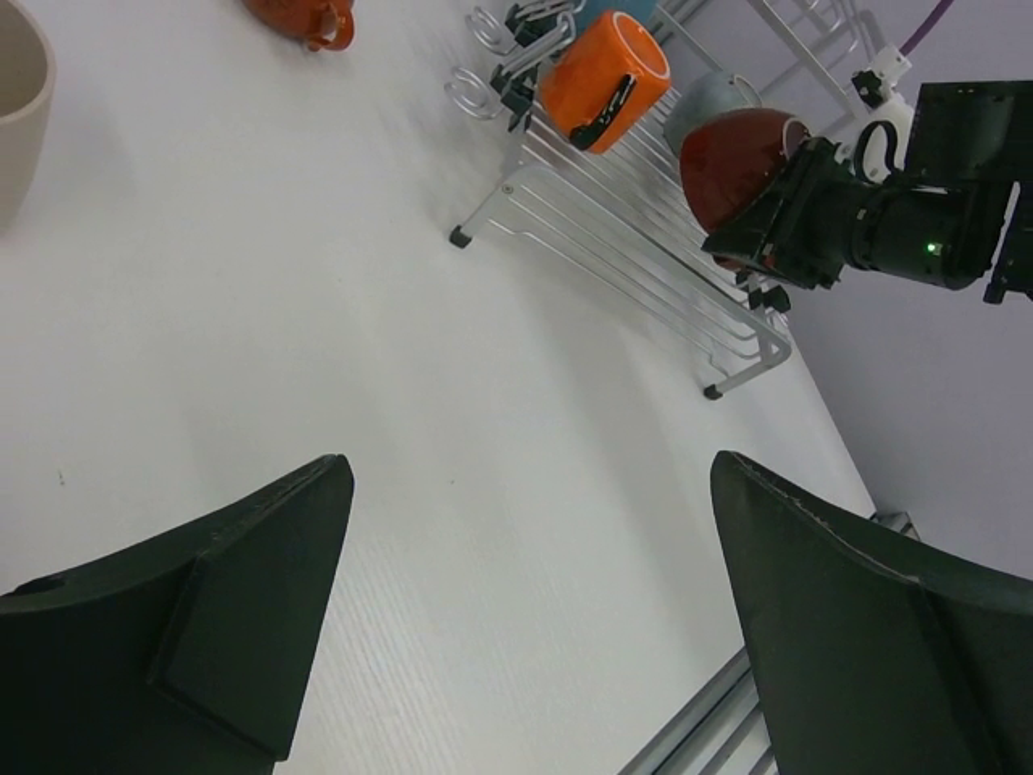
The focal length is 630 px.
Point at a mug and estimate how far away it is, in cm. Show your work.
Location: (610, 76)
Opposite edges: (559, 128), (652, 35)
Size in pixels = sqrt((652 - 559)^2 + (128 - 35)^2) = 132 px
Physical size: about 11.6 cm
Depth = focal length * physical size / size in pixels = 630 * 11.6 / 132 = 55.4 cm
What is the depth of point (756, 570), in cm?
11.9
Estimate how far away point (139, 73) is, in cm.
37.4
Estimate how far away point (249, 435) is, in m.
0.34
